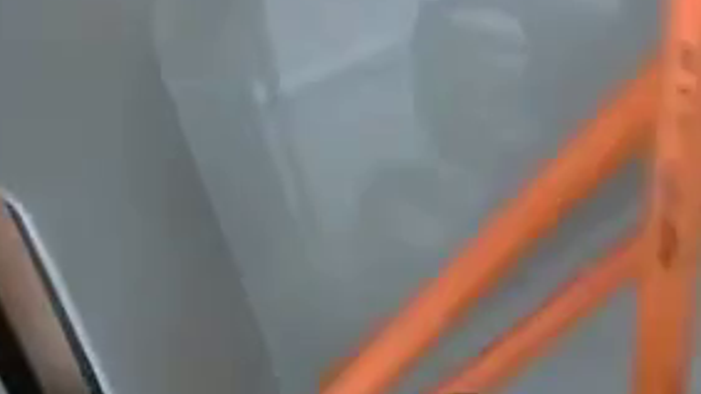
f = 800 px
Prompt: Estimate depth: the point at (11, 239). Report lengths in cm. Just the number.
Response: 22.6

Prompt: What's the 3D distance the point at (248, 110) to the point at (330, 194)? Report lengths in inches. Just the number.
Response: 1.0

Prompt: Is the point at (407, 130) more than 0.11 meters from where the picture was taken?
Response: Yep

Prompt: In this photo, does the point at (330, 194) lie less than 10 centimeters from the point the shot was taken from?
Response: Nope

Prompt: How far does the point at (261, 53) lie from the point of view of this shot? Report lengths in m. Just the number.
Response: 0.188

